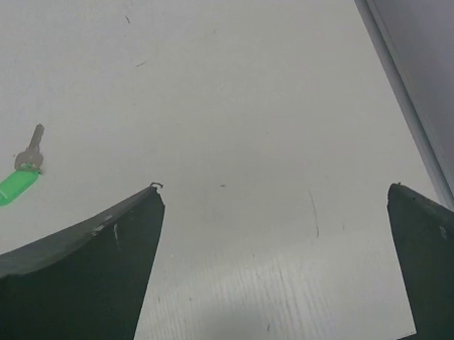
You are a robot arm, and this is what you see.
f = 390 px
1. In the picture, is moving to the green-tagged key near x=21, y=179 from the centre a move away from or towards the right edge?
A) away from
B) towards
A
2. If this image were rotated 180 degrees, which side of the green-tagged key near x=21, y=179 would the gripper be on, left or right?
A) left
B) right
A
